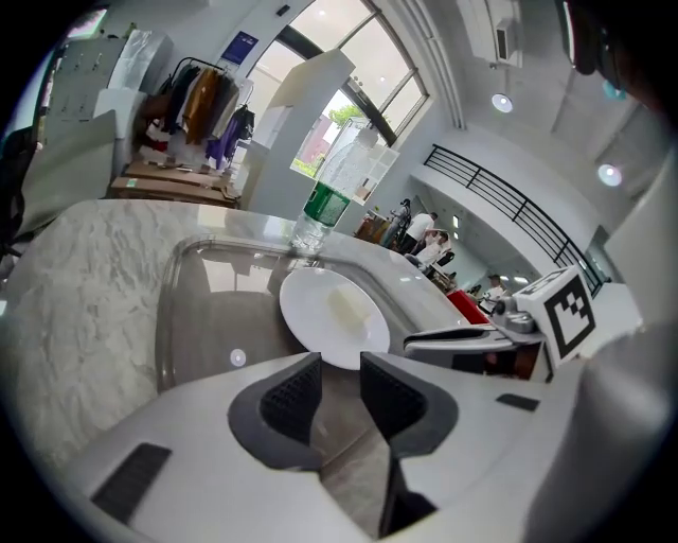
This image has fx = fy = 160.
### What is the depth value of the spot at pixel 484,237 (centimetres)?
388 centimeters

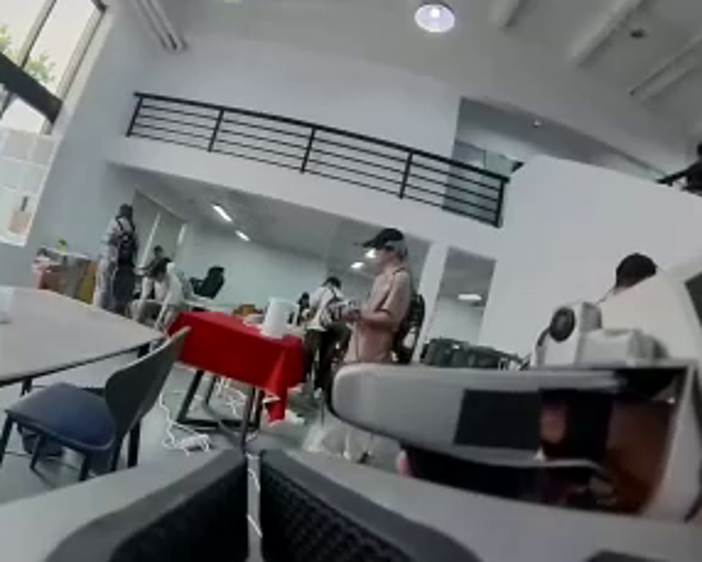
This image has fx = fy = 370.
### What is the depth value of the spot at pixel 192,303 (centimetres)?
385 centimeters

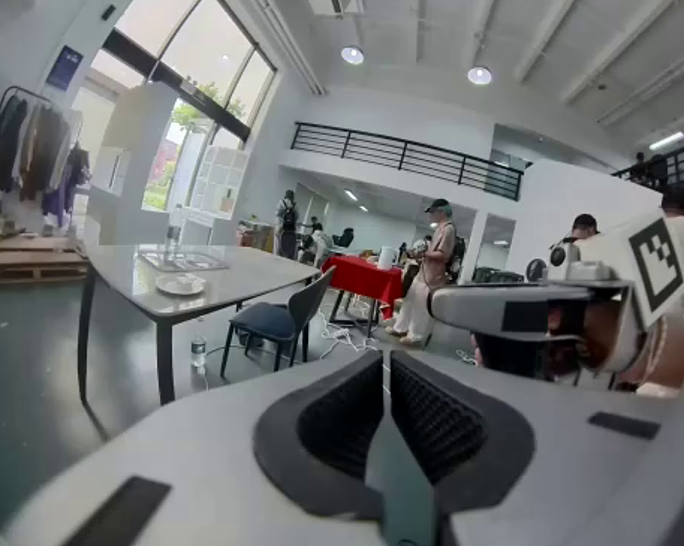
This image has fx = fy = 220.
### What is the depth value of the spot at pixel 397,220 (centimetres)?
762 centimeters

